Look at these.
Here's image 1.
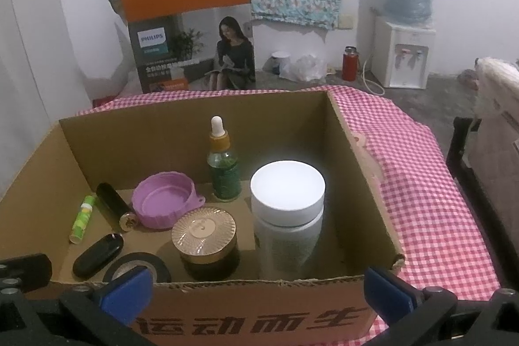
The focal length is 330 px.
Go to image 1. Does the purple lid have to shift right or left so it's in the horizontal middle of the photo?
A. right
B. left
A
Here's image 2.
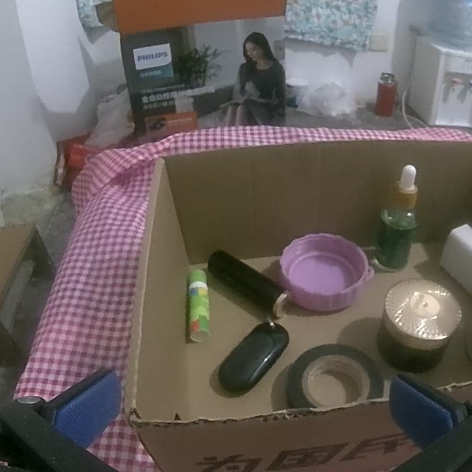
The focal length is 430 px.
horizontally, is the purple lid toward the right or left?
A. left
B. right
B
